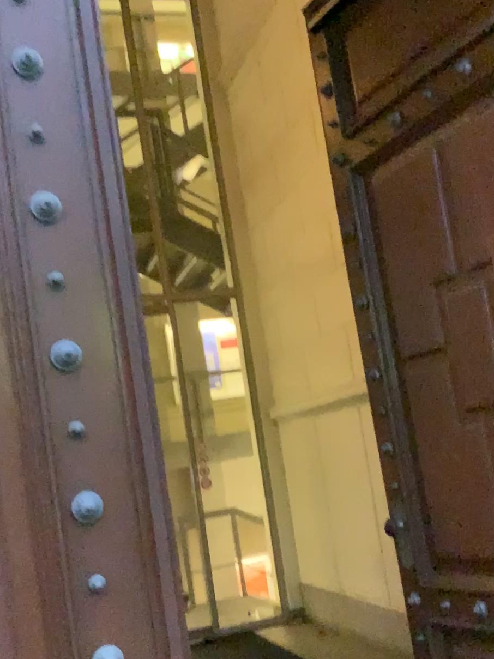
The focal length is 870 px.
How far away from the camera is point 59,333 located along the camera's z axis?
179 cm

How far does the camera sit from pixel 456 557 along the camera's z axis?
3.17 meters

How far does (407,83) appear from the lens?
3206mm

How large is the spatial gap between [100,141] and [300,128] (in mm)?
2291

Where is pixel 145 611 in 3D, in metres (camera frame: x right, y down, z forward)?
(-0.20, 0.57, 1.74)

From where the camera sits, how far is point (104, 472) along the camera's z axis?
5.77ft

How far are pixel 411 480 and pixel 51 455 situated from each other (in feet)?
6.28

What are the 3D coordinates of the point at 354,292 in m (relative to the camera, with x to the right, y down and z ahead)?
(0.45, -0.15, 3.63)

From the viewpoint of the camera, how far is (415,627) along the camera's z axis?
11.1ft

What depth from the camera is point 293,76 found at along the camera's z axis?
396 centimetres

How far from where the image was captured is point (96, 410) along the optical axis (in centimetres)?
178

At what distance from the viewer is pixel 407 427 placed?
3.36 metres

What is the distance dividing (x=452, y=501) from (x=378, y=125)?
146 centimetres

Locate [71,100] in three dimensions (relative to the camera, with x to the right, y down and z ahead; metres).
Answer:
(-0.36, -0.48, 1.87)

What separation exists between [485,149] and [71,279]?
1648mm

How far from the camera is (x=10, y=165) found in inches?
71.4
